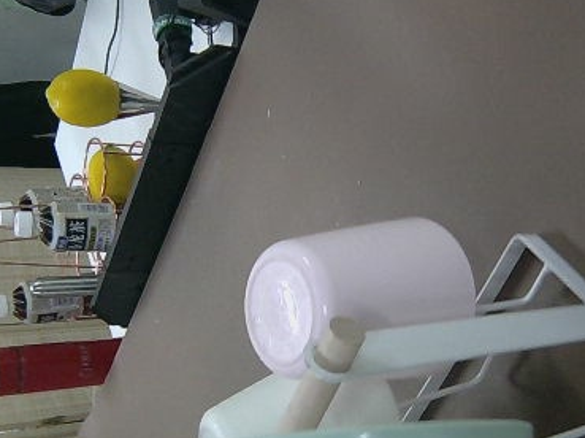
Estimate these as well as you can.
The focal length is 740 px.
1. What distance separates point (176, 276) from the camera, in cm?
~77.9 cm
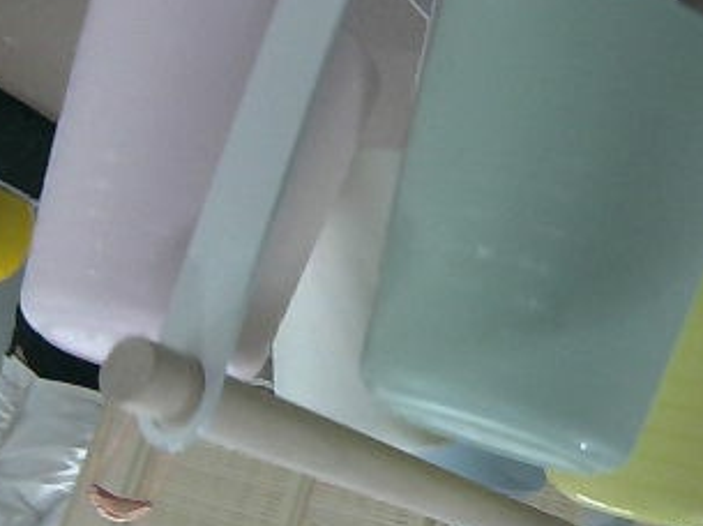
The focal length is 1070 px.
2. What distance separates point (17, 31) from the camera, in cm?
~59.4 cm
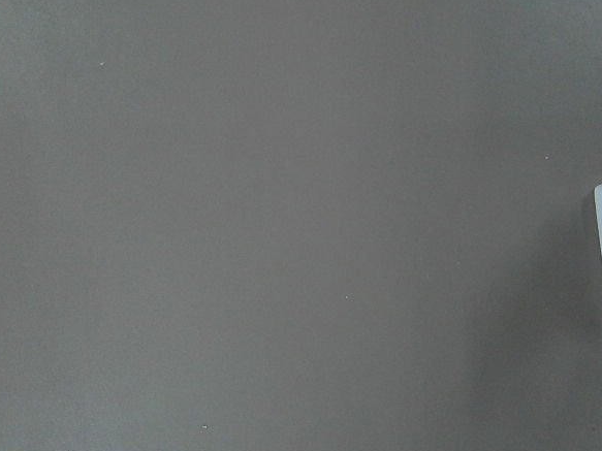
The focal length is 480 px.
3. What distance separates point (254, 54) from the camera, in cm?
~36.5 cm
